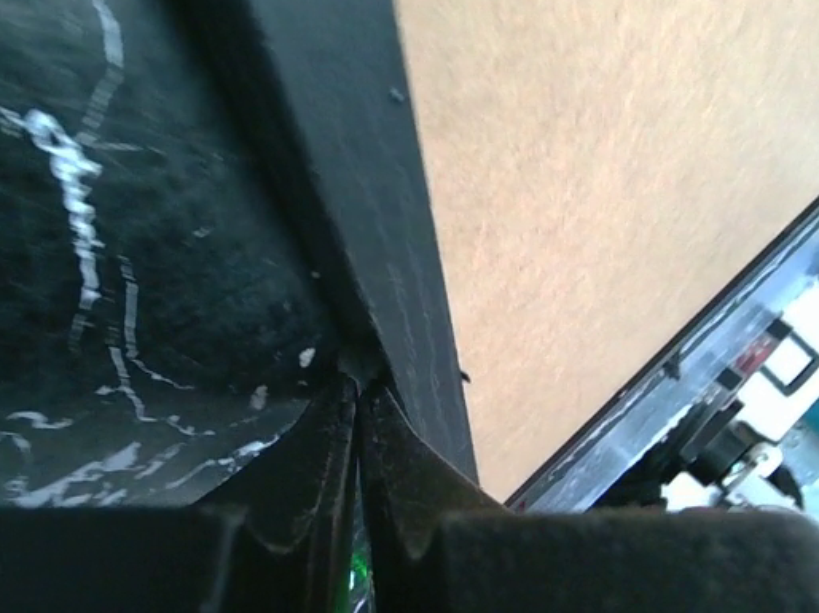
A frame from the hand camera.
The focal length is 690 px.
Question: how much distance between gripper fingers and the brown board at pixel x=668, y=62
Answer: 4.0 inches

